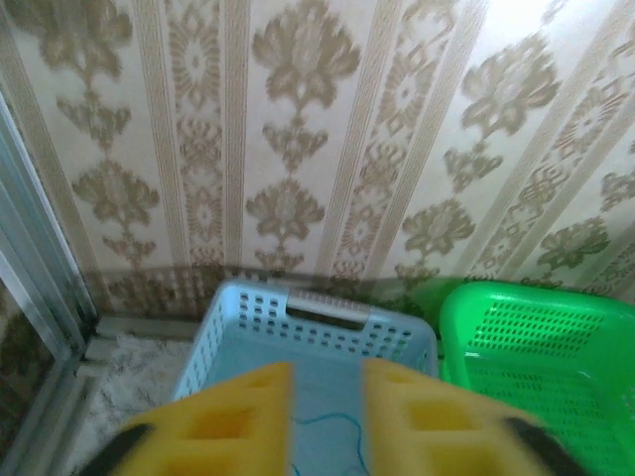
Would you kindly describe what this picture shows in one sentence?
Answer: A light blue basket with a thin teal cord in it sits beside a bright green basket in front of a patterned beige wall, with blurry yellow gripper fingers in the foreground.
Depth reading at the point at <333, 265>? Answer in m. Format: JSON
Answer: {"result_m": 0.390}
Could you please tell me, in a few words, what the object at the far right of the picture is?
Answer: A green plastic basket
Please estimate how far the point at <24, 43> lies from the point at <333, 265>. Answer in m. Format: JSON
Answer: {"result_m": 0.289}
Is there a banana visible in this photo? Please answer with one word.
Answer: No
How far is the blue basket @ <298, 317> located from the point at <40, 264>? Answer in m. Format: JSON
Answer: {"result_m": 0.239}
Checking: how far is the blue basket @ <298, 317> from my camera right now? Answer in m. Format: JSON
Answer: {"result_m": 0.389}
